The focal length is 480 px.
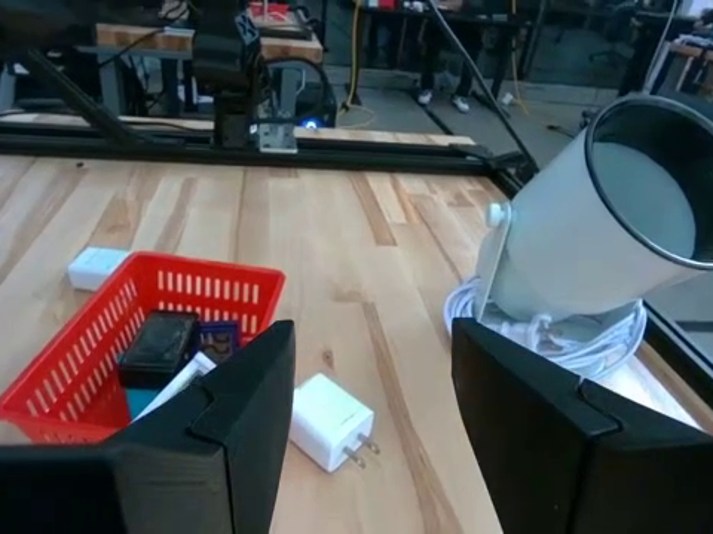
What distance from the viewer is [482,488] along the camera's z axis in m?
0.285

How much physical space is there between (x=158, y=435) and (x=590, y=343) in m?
0.357

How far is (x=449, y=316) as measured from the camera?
0.383 m

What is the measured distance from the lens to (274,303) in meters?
0.320

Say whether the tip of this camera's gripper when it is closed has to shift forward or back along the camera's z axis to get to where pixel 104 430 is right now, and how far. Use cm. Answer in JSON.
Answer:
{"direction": "forward", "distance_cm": 11.3}

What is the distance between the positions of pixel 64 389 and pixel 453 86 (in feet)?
14.545

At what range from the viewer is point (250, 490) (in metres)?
0.070

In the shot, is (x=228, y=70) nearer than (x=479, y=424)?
No

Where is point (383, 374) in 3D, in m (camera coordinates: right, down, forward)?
(0.019, 0.078, 0.353)

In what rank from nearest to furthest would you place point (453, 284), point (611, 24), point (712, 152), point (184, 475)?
point (184, 475)
point (712, 152)
point (453, 284)
point (611, 24)

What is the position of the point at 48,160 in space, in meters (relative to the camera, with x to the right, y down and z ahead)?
(-0.391, -0.134, 0.593)

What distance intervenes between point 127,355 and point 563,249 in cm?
27.1

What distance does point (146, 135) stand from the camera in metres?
0.632

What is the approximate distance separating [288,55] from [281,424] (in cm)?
158.8

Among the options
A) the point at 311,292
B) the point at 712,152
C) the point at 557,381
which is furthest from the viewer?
the point at 311,292

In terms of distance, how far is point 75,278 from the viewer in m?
0.382

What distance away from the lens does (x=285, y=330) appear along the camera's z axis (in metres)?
0.099

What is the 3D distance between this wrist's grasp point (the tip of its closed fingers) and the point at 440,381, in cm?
25.9

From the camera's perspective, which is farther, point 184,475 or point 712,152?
point 712,152

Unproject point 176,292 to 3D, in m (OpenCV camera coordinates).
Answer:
(-0.133, 0.019, 0.352)

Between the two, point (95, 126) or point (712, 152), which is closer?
point (712, 152)

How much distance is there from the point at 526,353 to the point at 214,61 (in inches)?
22.35

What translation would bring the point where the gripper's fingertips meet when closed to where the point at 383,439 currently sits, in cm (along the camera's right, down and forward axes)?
(1.1, 9.1, 19.5)

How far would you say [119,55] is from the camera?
1.463 m

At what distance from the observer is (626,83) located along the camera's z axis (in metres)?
3.748

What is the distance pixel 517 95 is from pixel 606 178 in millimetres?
4542

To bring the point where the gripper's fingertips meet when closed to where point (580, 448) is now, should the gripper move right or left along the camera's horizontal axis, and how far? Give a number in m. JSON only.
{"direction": "right", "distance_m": 0.022}
